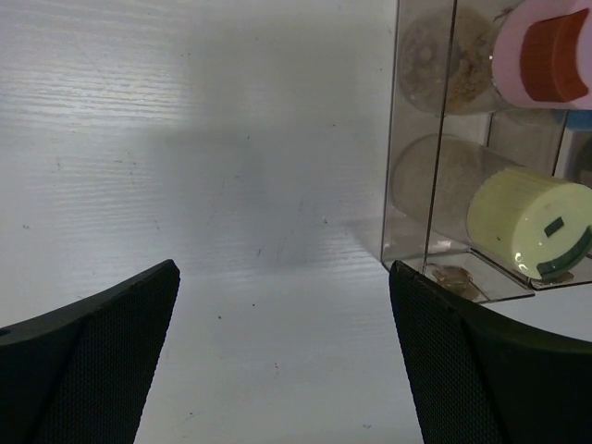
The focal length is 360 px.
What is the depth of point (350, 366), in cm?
30.6
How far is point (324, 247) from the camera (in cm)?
26.2
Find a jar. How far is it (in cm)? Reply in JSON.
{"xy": [527, 217], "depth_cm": 15.5}
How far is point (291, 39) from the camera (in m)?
0.209
